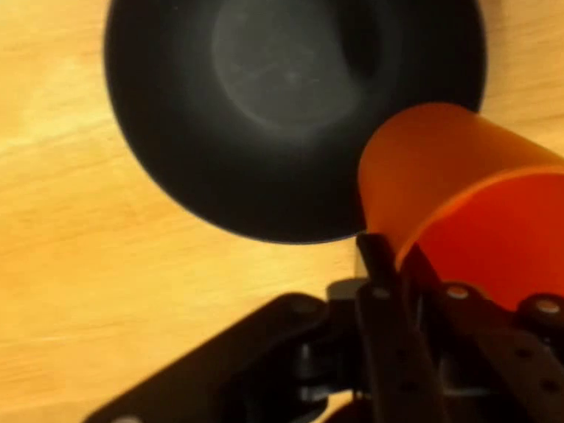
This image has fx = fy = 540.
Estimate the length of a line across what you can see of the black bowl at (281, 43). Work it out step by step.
Physical size ≈ 17.7 cm
Edges: (110, 94), (482, 94)
Size in pixels = 482 − 110 = 372 px
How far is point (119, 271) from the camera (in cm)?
39.0
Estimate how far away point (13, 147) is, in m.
0.34
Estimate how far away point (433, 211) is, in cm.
14.8
